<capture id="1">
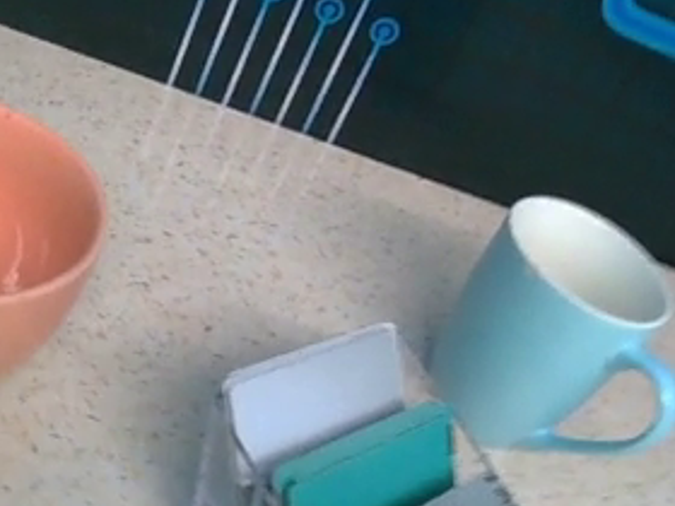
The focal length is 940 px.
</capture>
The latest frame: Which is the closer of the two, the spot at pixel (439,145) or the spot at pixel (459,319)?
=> It looks like the spot at pixel (459,319) is nearer.
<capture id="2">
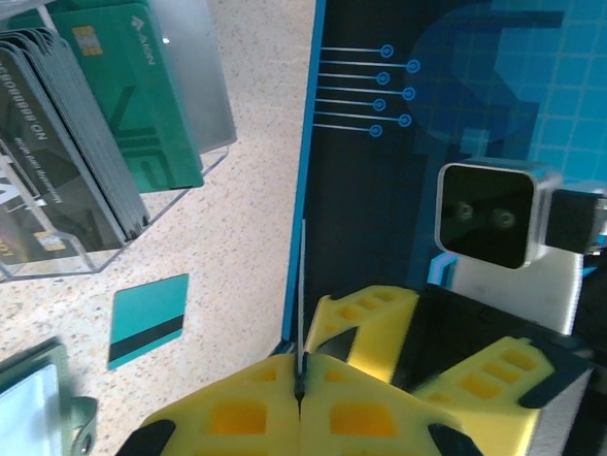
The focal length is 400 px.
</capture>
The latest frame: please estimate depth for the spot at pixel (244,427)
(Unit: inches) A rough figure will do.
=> It's about 3 inches away.
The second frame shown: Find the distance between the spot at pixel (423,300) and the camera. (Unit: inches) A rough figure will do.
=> Maybe 7 inches.
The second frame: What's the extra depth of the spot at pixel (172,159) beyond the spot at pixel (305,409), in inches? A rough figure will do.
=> Around 5 inches deeper.
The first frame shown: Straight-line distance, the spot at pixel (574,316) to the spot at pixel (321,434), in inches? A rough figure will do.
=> 5 inches
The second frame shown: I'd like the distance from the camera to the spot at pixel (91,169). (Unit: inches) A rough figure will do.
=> About 6 inches.
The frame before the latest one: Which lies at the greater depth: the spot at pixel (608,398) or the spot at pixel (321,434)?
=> The spot at pixel (608,398) lies farther out.
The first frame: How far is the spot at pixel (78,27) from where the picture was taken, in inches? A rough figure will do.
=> About 23 inches from the camera.
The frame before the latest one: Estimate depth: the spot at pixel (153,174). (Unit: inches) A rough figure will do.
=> Approximately 20 inches.
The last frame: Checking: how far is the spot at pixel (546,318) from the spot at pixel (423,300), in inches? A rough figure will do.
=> Approximately 2 inches.
